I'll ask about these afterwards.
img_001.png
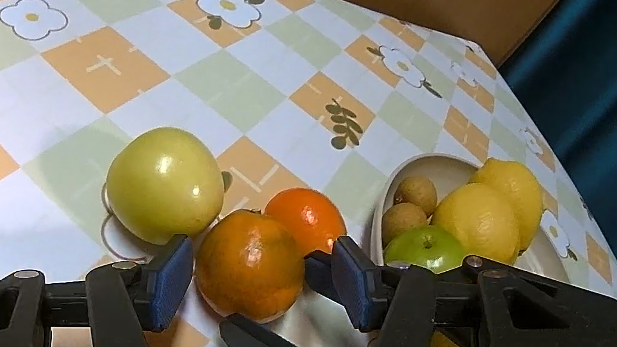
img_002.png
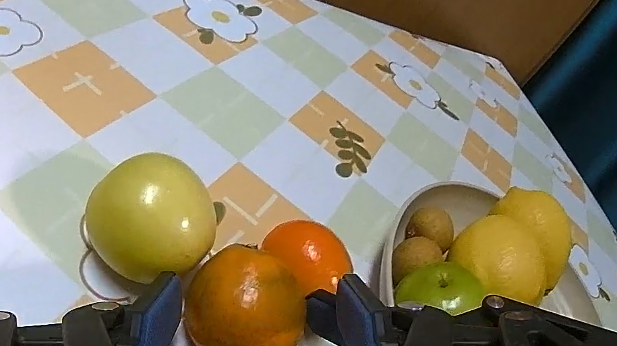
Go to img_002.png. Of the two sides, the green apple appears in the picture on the left.
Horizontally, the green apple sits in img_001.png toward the left.
